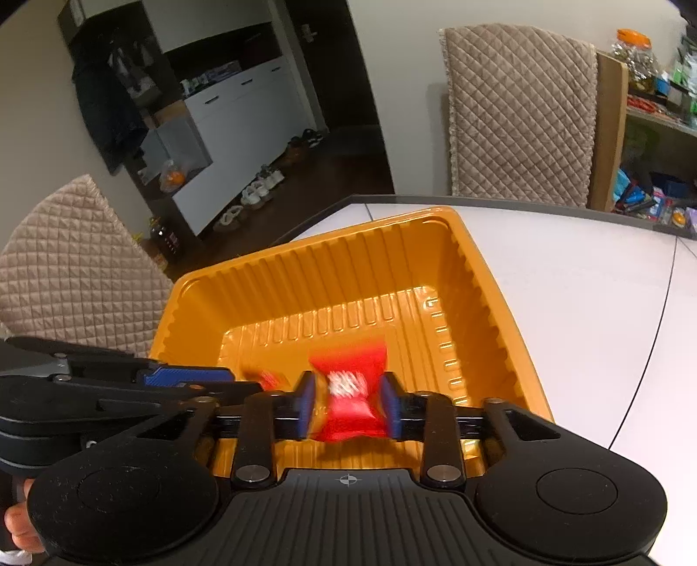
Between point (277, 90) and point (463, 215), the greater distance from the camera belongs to point (277, 90).
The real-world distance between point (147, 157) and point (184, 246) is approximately 0.7 meters.
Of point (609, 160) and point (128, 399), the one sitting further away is point (609, 160).
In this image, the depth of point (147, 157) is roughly 1.7 meters.
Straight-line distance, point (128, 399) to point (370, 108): 2.9 meters.
